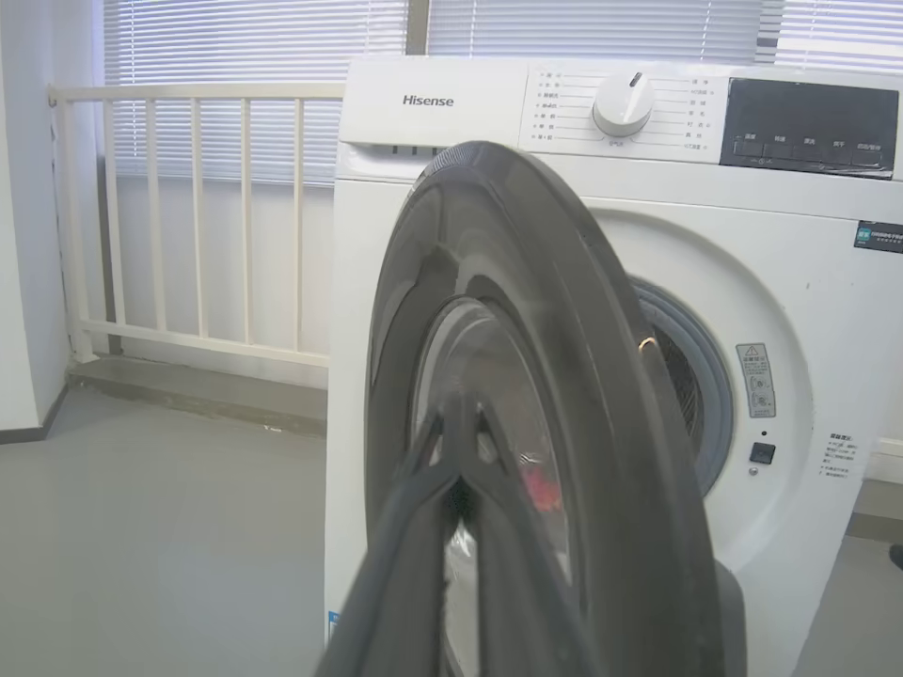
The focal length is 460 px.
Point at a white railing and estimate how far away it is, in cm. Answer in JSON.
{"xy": [306, 92], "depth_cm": 122.3}
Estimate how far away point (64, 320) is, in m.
1.483
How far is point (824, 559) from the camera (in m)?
0.459
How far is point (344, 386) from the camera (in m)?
0.537
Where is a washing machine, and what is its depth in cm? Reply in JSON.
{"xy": [753, 172], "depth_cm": 41.4}
